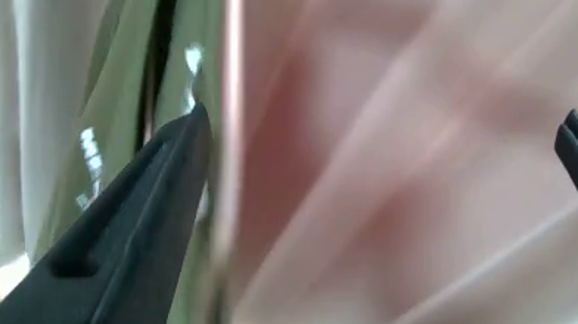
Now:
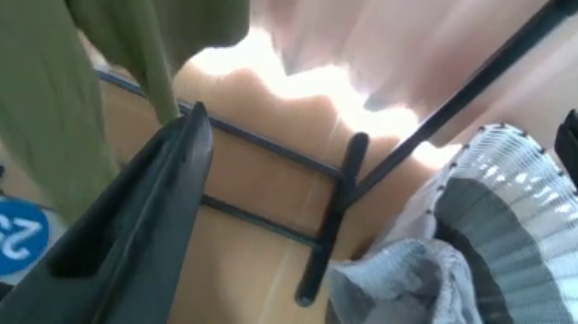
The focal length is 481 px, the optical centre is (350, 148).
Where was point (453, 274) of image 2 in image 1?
out of view
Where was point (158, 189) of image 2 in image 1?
on the gripper
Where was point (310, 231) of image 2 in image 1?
out of view
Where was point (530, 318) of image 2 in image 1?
out of view
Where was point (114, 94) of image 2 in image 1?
out of view
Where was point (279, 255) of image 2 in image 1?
out of view
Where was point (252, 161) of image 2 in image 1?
out of view
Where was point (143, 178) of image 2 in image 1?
on the gripper
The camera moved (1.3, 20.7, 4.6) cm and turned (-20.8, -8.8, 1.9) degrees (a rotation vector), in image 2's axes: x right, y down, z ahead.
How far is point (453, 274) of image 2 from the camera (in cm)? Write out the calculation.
In image 1: out of view, so can't triangulate
Depth by eye ~ 46.0 cm
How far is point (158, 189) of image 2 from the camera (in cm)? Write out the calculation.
In image 1: it moves with the camera, so can't triangulate
Depth by eye ~ 13.4 cm
